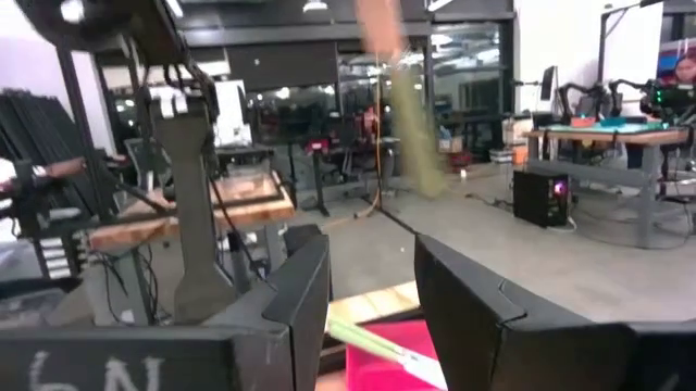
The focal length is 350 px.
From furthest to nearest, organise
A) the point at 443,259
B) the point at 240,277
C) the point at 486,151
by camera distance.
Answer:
1. the point at 486,151
2. the point at 240,277
3. the point at 443,259

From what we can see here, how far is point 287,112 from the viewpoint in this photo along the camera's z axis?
13.869ft

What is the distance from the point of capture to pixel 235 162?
237.8 cm

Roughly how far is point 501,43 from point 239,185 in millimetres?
4467

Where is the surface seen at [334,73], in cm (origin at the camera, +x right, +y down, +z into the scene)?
(-12.4, -141.7, 419.2)

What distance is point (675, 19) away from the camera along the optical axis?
3.864m

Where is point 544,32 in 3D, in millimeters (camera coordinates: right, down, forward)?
(2404, -1930, 4195)

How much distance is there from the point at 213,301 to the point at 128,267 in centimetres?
123.5

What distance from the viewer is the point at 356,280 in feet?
8.484

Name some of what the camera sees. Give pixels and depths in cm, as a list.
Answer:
- green handle (372, 345): 46.3 cm

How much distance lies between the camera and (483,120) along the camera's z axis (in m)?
5.002

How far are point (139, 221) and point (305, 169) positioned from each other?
3.089 m

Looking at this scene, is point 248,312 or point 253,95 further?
point 253,95

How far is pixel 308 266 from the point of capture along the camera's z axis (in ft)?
0.266

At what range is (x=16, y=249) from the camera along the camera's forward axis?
1.347 m

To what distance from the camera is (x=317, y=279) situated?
0.078 metres

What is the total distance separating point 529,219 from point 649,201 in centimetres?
93.3

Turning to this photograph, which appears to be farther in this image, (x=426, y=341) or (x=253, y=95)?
(x=253, y=95)
